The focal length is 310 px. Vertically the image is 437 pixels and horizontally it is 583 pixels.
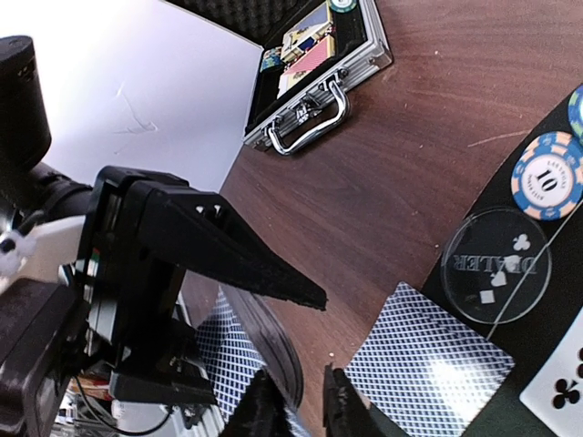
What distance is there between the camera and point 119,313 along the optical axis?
10.6cm

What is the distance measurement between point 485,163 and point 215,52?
430 millimetres

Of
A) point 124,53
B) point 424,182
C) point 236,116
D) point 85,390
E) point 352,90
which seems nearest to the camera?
point 424,182

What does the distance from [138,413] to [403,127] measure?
0.693m

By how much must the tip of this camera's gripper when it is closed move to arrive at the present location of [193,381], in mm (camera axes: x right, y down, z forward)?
(-48, 21, 30)

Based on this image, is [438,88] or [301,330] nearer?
[438,88]

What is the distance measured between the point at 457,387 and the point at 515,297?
5.5 centimetres

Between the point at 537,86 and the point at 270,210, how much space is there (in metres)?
0.273

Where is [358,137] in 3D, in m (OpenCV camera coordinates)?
(0.054, -0.068, 0.258)

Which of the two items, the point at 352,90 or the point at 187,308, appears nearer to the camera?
the point at 352,90

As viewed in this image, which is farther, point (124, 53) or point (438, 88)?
point (124, 53)

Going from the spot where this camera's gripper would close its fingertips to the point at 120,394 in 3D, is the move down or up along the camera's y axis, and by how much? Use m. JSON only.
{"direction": "down", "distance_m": 0.025}

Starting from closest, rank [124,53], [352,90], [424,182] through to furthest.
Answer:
1. [424,182]
2. [352,90]
3. [124,53]

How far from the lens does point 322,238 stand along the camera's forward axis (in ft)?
0.837

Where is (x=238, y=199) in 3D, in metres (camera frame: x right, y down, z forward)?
(-0.077, -0.022, 0.406)

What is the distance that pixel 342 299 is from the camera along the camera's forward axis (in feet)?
0.709

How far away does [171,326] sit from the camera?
6.15 inches

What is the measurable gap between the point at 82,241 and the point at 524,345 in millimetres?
201

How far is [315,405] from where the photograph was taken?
0.198 meters

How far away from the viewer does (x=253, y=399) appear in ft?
0.232

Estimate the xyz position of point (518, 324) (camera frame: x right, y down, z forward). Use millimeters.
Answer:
(108, 53, 117)

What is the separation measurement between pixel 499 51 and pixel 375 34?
4.69 inches

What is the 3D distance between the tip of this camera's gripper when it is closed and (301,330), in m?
0.150

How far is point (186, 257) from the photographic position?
10.3 centimetres

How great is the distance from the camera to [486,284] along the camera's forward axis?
0.439 ft

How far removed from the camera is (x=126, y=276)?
0.102m

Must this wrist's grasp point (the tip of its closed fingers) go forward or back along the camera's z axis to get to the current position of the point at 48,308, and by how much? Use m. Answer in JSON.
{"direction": "back", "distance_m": 0.033}
